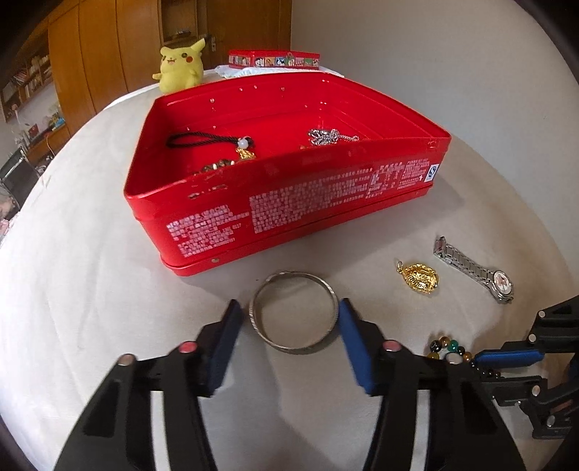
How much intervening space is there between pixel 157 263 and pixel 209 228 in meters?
0.059

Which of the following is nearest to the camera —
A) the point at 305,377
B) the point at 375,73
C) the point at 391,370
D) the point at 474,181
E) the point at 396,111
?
the point at 391,370

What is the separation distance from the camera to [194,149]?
22.6 centimetres

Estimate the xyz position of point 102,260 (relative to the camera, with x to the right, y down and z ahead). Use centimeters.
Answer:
(-15.1, 1.1, 13.1)

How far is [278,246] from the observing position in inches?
5.77

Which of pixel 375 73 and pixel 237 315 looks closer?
pixel 237 315

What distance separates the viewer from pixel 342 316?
0.357 feet

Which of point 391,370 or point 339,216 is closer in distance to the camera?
point 391,370

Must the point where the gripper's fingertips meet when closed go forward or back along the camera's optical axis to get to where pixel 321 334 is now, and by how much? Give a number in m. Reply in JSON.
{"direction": "back", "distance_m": 0.018}

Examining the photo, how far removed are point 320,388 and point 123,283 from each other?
0.142m

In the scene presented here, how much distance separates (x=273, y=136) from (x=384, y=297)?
0.214 meters

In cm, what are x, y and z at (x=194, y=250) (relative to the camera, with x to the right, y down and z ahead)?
(-5.3, 0.2, 11.6)

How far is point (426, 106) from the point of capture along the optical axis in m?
0.808

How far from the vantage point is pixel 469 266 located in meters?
0.139

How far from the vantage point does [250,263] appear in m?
0.138

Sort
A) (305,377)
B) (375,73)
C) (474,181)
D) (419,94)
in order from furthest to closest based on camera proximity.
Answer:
(375,73)
(419,94)
(474,181)
(305,377)

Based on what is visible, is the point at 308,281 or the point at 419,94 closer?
the point at 308,281

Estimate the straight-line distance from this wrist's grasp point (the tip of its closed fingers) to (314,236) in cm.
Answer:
5.0

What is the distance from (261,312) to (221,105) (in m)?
0.267

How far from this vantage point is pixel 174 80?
0.398 meters

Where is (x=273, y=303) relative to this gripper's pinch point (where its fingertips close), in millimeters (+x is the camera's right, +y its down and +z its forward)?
(-9, -3, -8)

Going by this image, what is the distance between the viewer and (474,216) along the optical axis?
0.177 m

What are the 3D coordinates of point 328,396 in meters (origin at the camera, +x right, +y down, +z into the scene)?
(0.019, 0.075, 0.092)

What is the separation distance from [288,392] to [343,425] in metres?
0.035

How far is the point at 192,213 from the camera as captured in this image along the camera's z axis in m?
0.098

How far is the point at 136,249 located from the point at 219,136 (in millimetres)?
176

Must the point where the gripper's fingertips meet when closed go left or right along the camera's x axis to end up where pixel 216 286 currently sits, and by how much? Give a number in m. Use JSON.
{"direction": "left", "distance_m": 0.044}
